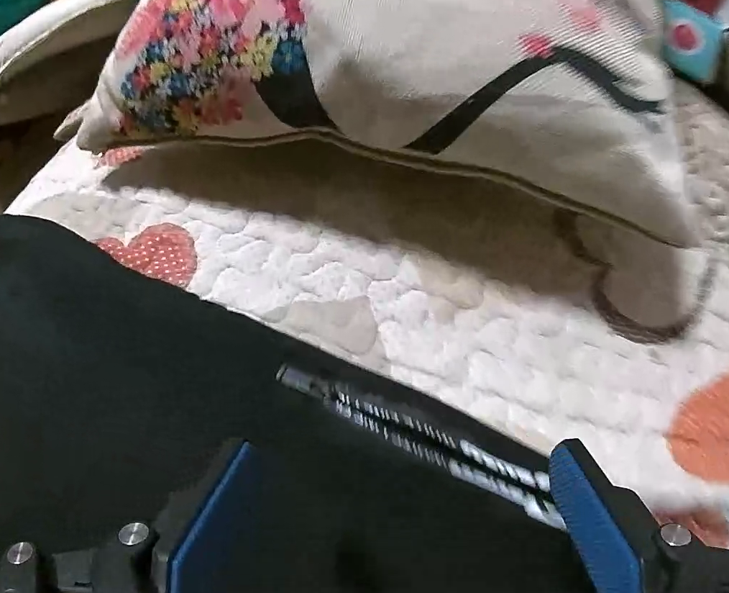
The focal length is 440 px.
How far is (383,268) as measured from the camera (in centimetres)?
23.7

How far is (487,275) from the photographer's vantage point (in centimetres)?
23.3

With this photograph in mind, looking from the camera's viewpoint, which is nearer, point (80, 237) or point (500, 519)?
point (500, 519)

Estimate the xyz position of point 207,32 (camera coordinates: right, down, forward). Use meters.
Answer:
(-0.086, -0.140, 0.194)

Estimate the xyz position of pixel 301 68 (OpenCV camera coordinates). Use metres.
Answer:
(-0.032, -0.108, 0.188)

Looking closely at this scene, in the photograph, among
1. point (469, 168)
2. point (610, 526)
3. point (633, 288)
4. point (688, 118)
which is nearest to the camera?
point (610, 526)

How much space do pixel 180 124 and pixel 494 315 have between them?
0.206 m

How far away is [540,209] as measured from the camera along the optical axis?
25.2 cm

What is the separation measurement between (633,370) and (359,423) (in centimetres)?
15.0

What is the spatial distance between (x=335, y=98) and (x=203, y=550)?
184 millimetres

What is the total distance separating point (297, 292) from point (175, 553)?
17.1 cm

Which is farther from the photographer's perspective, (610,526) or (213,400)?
(213,400)

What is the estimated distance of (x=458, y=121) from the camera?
0.579 feet

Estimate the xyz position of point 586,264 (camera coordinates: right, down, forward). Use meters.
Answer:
(0.128, -0.020, 0.233)

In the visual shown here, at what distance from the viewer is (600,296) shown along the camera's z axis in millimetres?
224

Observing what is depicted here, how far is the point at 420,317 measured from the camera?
8.69 inches

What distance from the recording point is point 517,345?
21.1cm

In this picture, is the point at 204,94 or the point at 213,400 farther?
the point at 204,94

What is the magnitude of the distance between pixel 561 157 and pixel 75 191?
0.322 metres

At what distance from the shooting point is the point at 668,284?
225mm

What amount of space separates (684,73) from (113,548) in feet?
1.444

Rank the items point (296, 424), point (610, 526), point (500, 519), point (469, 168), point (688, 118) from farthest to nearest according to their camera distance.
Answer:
point (688, 118)
point (469, 168)
point (296, 424)
point (500, 519)
point (610, 526)

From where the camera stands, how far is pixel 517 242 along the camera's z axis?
0.242 meters
